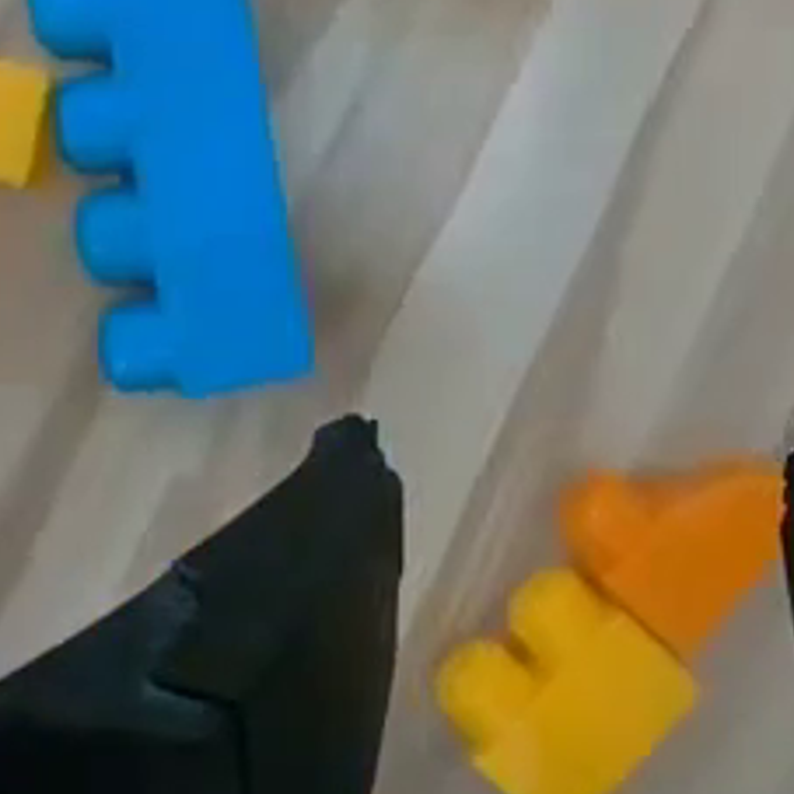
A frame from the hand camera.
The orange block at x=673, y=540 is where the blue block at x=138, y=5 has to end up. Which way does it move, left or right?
Right.

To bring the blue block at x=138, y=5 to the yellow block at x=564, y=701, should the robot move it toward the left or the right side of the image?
Right.

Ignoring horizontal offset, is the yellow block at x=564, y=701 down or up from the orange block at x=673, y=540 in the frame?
Down.

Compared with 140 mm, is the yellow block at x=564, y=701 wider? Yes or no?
No.

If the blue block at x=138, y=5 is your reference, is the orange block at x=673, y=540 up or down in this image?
Down.

